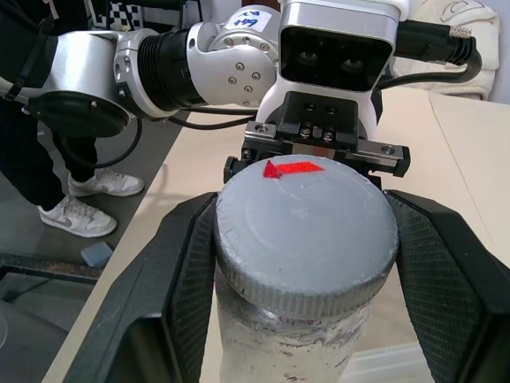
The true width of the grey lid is 4 centimeters.
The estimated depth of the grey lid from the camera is 8 centimeters.
